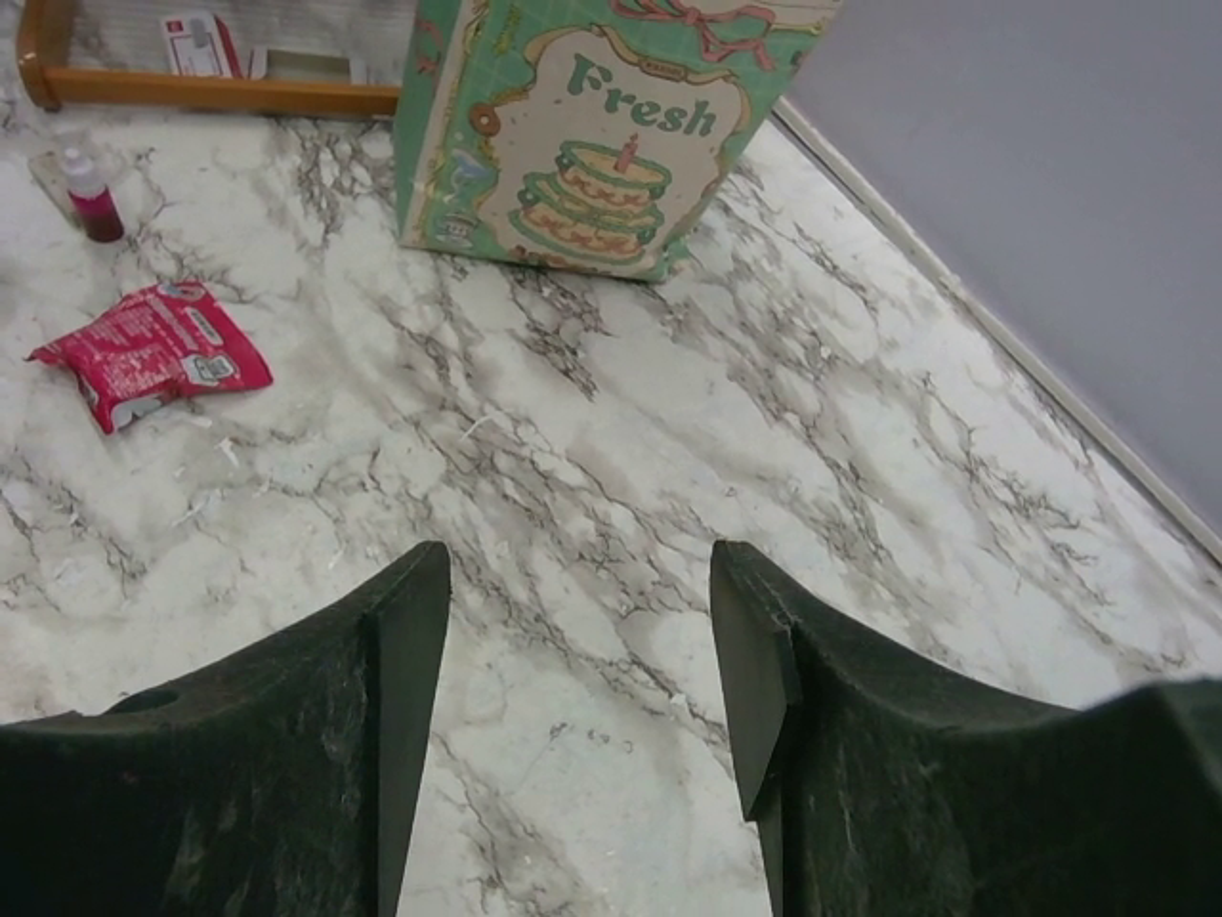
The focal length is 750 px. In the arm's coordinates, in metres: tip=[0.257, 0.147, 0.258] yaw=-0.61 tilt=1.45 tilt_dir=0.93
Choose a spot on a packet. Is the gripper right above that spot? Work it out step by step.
Packet: at (163, 344)
Going straight down, the gripper lands at: (471, 777)
Error right in the image ≈ -0.186 m
Error up in the image ≈ 0.209 m
Image right, in the arm's axes = (cos(yaw), sin(yaw)) = (cos(-0.61), sin(-0.61)) = (0.820, -0.573)
Image up, in the arm's axes = (-sin(yaw), cos(yaw)) = (0.573, 0.820)
Move = error right × image right + error up × image up = -0.186 × (0.820, -0.573) + 0.209 × (0.573, 0.820) = (-0.033, 0.278) m
Goal = tip + move = (0.257, 0.147) + (-0.033, 0.278) = (0.224, 0.425) m
Length of the move = √((-0.033)² + 0.278²) = 0.280 m
Lined up (within 0.02 m)? 0.280 ≥ 0.02, so no
